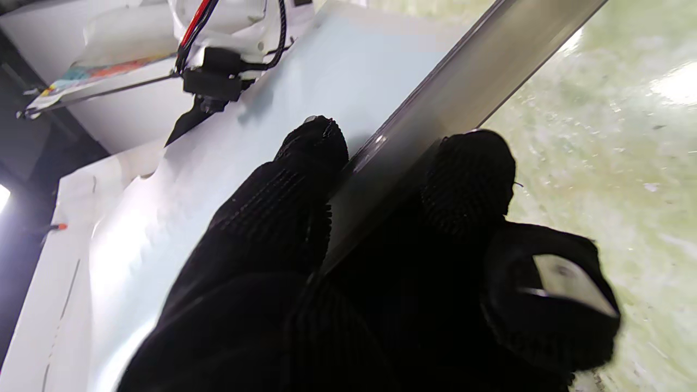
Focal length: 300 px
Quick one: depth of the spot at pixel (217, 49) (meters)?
It's about 0.262 meters away.
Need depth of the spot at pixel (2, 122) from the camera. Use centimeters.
I'd estimate 211.1 centimeters.
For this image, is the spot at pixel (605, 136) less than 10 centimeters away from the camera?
No
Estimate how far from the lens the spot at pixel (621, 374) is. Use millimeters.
I'd estimate 209 millimeters.
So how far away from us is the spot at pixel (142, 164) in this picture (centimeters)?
I'd say 101.4 centimeters.
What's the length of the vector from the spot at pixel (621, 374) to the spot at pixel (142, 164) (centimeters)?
Around 122.3 centimeters, point to point.
